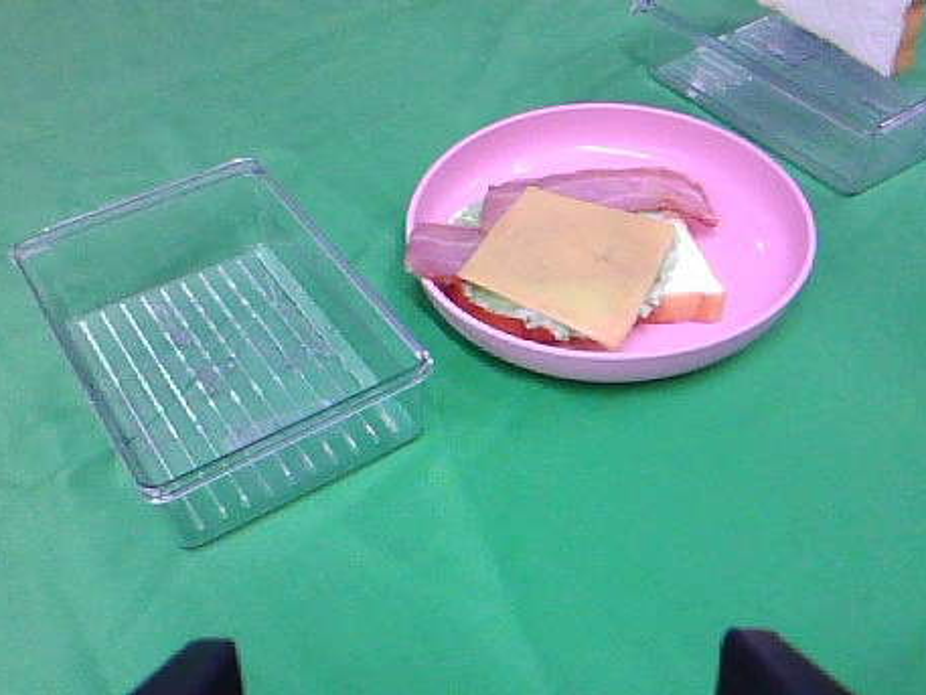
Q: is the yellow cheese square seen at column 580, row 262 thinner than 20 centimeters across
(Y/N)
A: Y.
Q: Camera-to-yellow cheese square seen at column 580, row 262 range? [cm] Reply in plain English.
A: 49.7 centimeters from the camera.
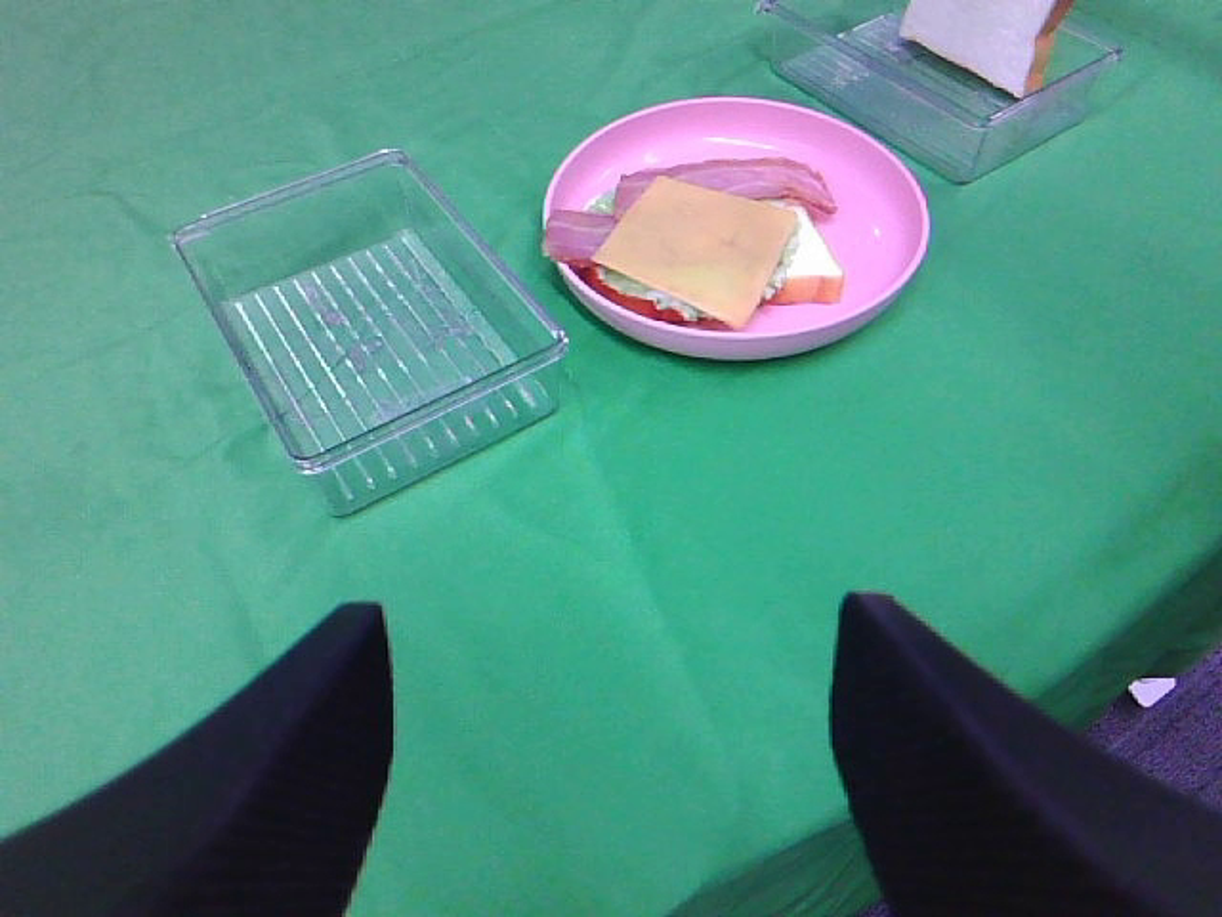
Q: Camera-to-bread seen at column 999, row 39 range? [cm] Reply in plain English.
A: 62.4 centimeters from the camera.
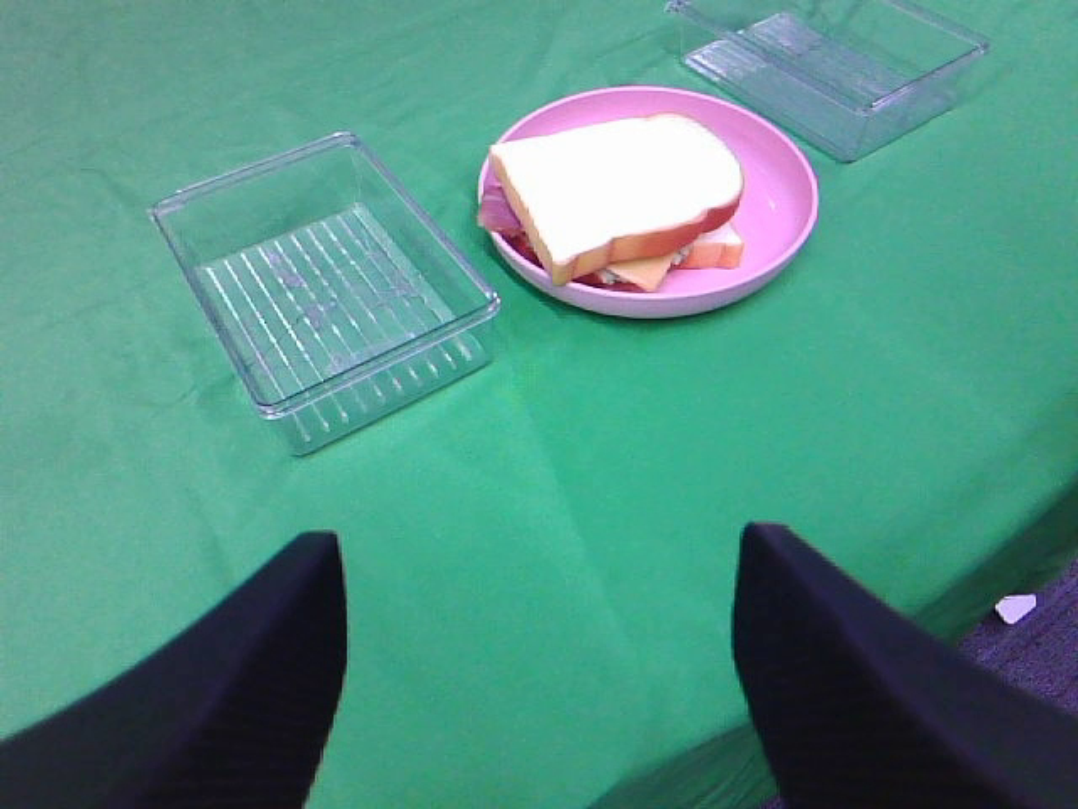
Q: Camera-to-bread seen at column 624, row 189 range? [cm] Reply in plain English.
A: 48.8 centimeters from the camera.
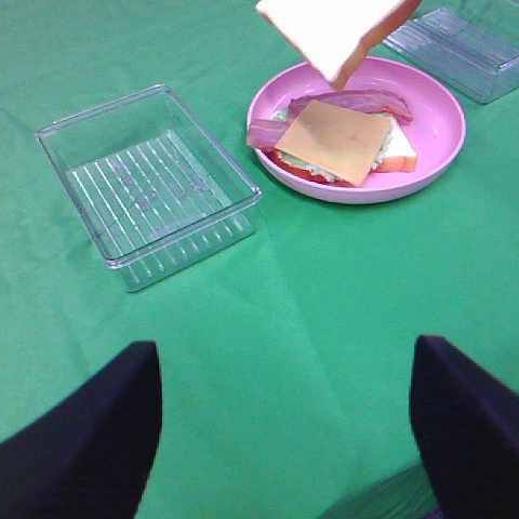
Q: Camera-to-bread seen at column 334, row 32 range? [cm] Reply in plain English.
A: 38.2 centimeters from the camera.
